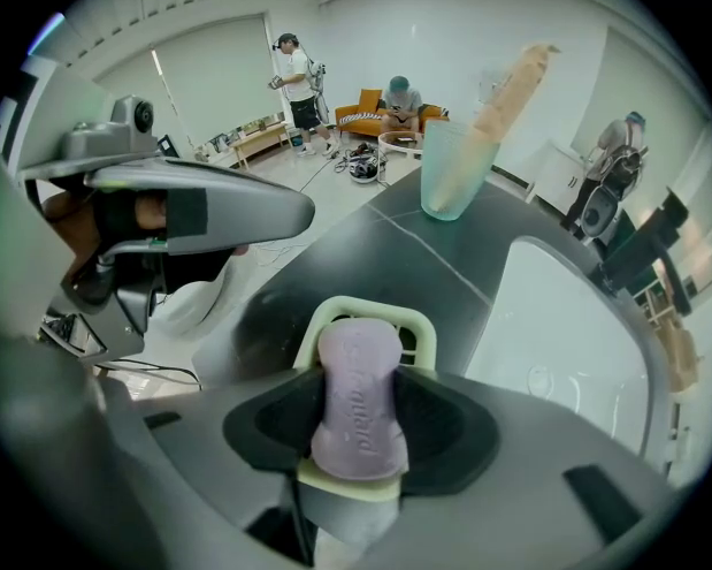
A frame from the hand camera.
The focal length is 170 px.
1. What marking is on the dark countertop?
It has thin, pale lines running across it.
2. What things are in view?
Soap, soap dish, cup, sink, counter, sofa, people, robot gripper.
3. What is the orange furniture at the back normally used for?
It is a sofa, used for sitting on.
4. Tell me which of the point at <303, 279> and the soap dish near <419, 332> sits nearer to the lens. Return JSON.
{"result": "soap dish near <419, 332>"}
